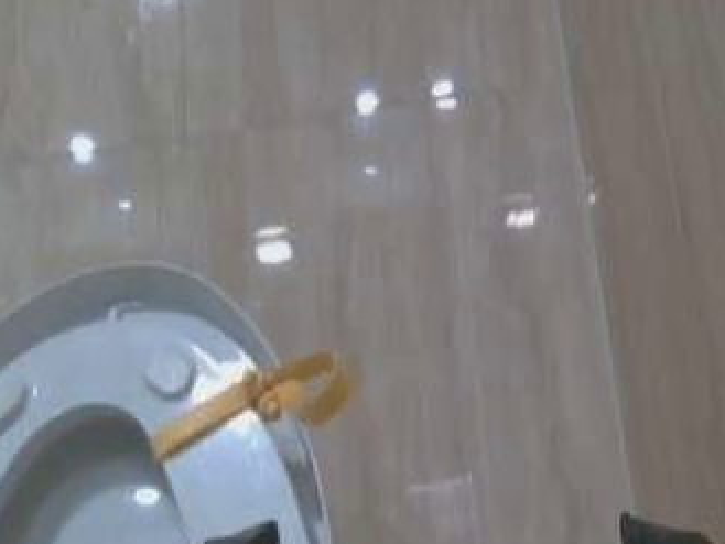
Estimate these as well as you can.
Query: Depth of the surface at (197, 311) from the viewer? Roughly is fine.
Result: 58cm.
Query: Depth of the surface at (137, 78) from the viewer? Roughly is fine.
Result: 91cm.
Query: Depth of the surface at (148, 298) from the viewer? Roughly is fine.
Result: 61cm.
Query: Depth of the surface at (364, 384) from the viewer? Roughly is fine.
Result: 79cm.
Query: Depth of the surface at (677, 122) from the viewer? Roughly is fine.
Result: 54cm.
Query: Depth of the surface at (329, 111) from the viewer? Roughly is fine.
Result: 87cm.
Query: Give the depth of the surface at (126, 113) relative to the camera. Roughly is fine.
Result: 90cm.
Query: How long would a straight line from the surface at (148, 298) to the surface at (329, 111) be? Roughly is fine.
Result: 34cm.
